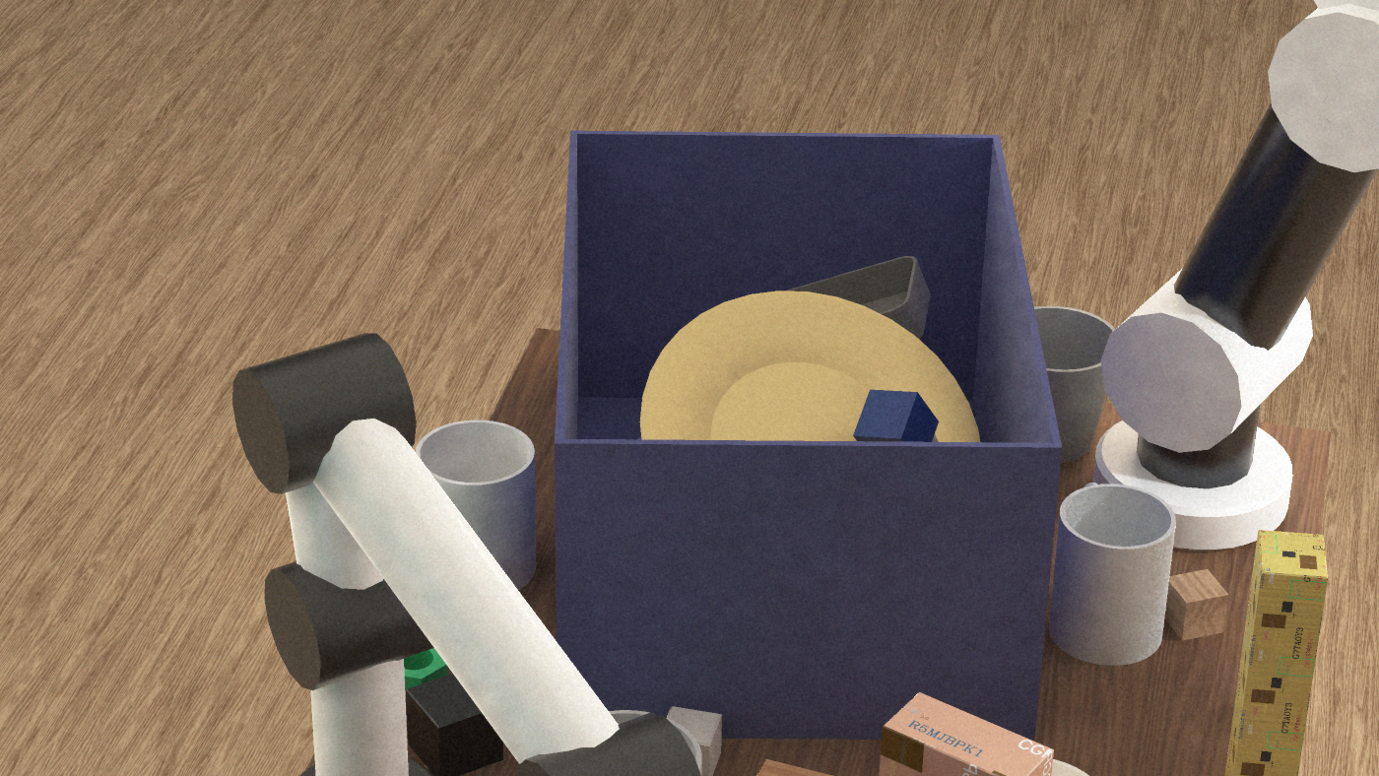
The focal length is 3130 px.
Between the spot at pixel (1305,7) and the cube seen at (449,729), the one more in the foreground is the cube seen at (449,729).
The depth at the block seen at (895,418) is 1.99 m.
Going straight from the mug seen at (1111,573) to the block seen at (895,418) covers 0.17 m.
From where the picture was taken, the mug seen at (1111,573) is about 2.00 m away.
The spot at pixel (637,440) appears at a camera distance of 1.85 m.
The depth at the spot at pixel (772,765) is 1.86 m.
The Euclidean distance from the spot at pixel (1305,7) to the cube seen at (449,729) measures 2.71 m.
